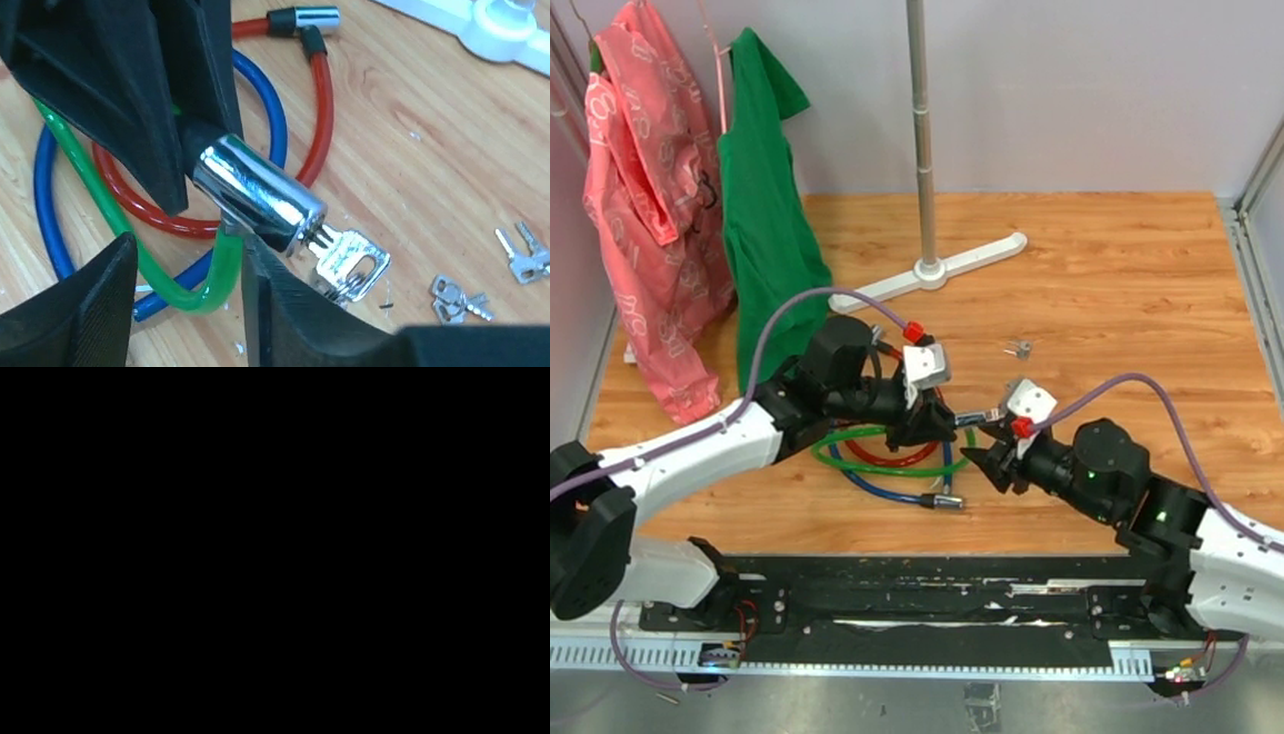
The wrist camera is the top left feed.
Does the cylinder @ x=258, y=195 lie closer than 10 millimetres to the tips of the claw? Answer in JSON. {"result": false}
